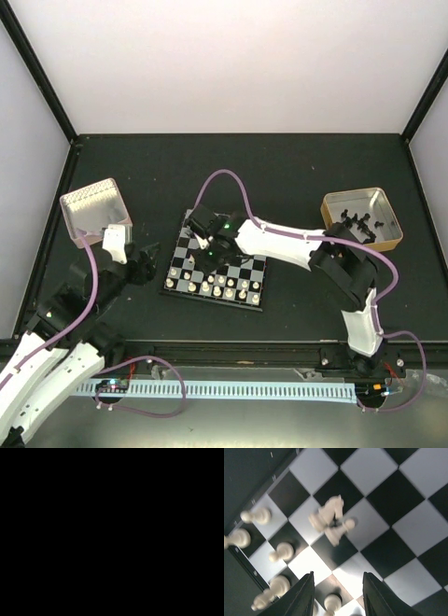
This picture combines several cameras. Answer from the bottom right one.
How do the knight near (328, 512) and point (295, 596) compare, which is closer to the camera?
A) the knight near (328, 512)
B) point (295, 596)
B) point (295, 596)
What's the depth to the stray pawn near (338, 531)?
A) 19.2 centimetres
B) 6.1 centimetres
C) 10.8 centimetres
C) 10.8 centimetres
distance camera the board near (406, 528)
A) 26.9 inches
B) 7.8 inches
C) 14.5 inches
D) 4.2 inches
D) 4.2 inches
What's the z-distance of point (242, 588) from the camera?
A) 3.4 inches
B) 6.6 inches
B) 6.6 inches
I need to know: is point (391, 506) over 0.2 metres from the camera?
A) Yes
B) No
B) No
